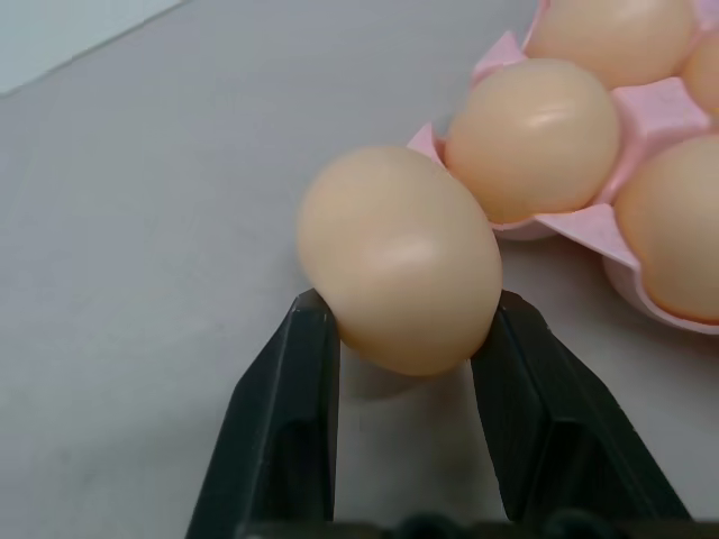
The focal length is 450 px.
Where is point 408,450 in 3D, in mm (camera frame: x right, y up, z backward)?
(10, -36, -88)

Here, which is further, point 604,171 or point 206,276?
point 206,276

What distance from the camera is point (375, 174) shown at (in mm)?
89

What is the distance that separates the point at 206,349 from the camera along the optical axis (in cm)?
10.8

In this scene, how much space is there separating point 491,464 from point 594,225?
0.05 meters

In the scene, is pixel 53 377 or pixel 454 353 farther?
pixel 53 377

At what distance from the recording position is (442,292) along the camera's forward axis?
0.08 metres

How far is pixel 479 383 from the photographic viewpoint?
0.303ft

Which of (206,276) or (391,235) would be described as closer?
(391,235)

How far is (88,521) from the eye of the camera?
89 millimetres

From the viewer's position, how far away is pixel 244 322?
110 millimetres

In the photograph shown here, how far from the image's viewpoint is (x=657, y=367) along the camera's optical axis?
9.7 centimetres

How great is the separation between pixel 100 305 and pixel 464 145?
0.327ft

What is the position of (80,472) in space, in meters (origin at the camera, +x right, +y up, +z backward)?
(-0.060, -0.043, -0.094)

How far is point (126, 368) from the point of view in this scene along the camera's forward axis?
10.6 cm

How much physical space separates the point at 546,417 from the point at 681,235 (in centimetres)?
4.5

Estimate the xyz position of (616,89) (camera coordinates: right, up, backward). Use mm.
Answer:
(64, 46, -109)

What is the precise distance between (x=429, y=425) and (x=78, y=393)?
0.08m

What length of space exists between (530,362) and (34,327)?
119mm

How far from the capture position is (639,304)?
93 mm
